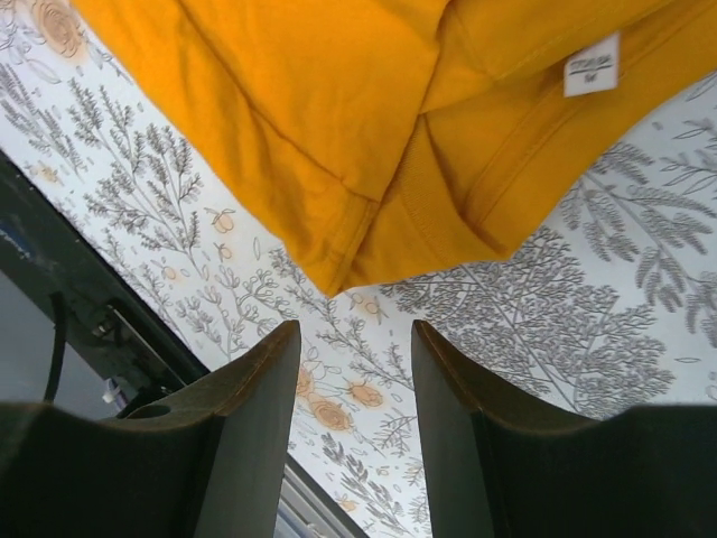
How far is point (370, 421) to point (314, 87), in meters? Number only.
0.199
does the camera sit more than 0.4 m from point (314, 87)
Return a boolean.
false
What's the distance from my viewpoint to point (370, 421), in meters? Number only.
0.277
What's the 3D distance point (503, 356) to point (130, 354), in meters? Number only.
0.291
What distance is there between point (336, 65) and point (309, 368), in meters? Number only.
0.176
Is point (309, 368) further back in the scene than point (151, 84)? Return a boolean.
true
